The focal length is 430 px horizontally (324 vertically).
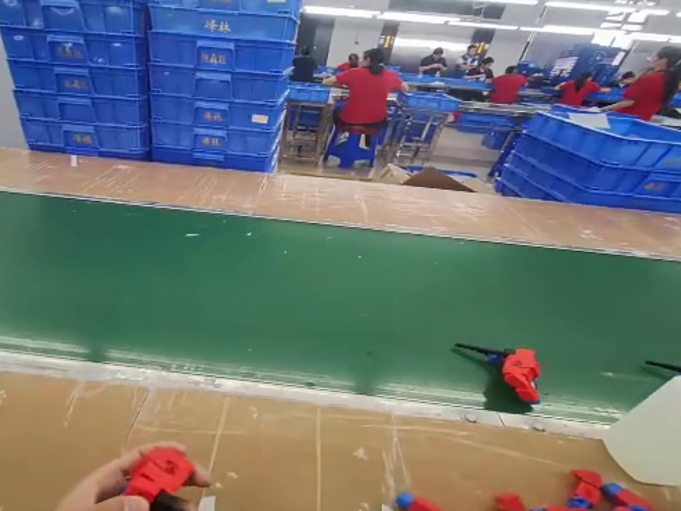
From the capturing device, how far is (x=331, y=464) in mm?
467

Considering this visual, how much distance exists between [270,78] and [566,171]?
3.637 feet

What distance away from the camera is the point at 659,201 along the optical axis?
5.650ft

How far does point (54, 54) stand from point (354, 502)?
1520 mm

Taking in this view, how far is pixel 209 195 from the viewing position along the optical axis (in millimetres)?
1111

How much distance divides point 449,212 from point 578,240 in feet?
1.034

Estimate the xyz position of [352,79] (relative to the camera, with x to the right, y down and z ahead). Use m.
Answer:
(0.082, -1.830, 3.432)

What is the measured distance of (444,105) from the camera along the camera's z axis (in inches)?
139.91

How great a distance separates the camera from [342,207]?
3.835 feet

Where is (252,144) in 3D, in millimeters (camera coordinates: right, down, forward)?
(-293, -485, 1391)

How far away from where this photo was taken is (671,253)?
1.294m

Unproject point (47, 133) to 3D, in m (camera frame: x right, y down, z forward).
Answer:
(-0.962, -0.535, 1.263)

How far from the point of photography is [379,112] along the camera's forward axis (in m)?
3.528

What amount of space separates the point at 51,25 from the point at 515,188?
184.8 cm

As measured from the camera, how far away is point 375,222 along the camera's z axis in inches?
44.24

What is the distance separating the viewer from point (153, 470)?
294mm

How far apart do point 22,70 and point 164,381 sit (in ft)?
4.388
